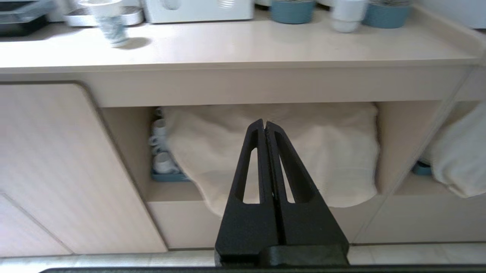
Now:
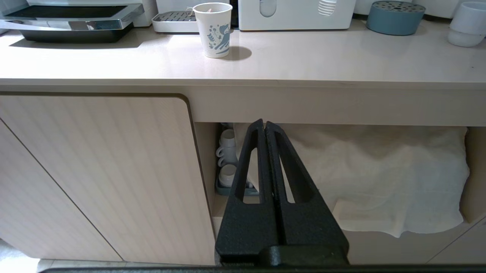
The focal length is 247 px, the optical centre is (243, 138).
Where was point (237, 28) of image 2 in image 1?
[148, 21]
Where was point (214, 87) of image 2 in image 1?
[106, 73]
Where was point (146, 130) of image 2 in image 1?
[54, 117]
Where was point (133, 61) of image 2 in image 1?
[35, 52]
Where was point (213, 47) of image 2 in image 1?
[107, 37]
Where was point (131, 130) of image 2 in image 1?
[39, 117]
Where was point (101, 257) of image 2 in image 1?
[50, 251]
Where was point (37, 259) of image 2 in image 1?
out of view
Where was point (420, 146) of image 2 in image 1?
[331, 126]
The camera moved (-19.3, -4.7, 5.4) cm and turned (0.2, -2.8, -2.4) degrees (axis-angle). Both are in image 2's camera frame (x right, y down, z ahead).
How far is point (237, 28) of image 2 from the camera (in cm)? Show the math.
Same point in image 1: (148, 21)
Lens distortion: small
Without the rotation = (148, 21) rotated by (-0.2, 2.8, 2.4) degrees = (167, 20)
Parallax in x = 167 - 237 = -70 px
Pixels from centre = 167 - 243 = -76 px
Depth = (focal length * move right - pixels from centre * move ahead) / parallax = (247 * (-19.3) - (-76) * 5.4) / (-70) = (-4767.1 - (-410.4)) / (-70) = -4356.7 / (-70) = 62.2 cm
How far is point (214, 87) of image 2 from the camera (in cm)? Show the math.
Same point in image 1: (106, 73)
Lens distortion: small
Without the rotation = (106, 73) rotated by (-0.2, 2.8, 2.4) degrees = (124, 70)
Parallax in x = 124 - 214 = -90 px
Pixels from centre = 124 - 243 = -119 px
Depth = (focal length * move right - pixels from centre * move ahead) / parallax = (247 * (-19.3) - (-119) * 5.4) / (-90) = (-4767.1 - (-642.6)) / (-90) = -4124.5 / (-90) = 45.8 cm
